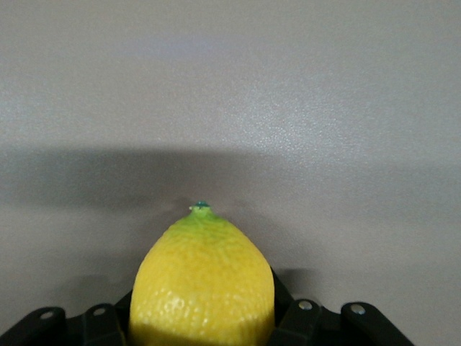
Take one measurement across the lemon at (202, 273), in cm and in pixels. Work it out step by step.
Actual span ≈ 5.3 cm
Endpoints: (137, 273), (271, 273)
Span in pixels = 271 - 137 = 134 px
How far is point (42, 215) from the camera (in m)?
0.145
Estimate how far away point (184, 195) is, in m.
0.146
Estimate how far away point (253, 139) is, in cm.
14.5
